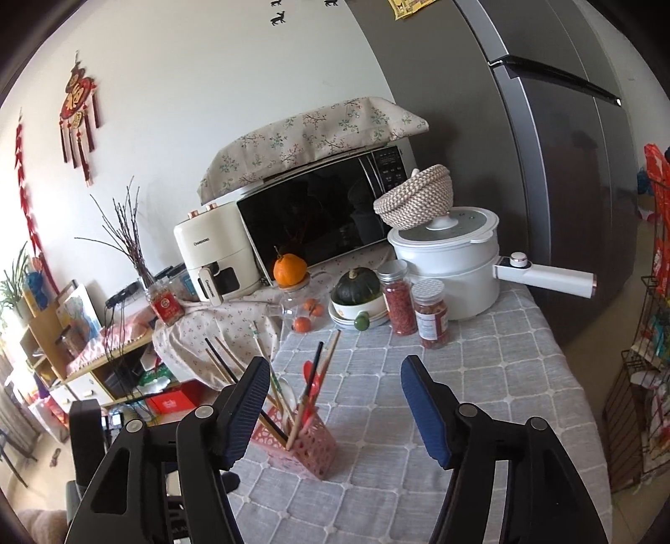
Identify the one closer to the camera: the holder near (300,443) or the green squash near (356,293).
holder

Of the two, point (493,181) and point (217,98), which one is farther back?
point (217,98)

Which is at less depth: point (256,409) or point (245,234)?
point (256,409)

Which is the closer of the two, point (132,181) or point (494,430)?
point (494,430)

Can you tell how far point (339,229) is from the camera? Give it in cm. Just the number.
67.0

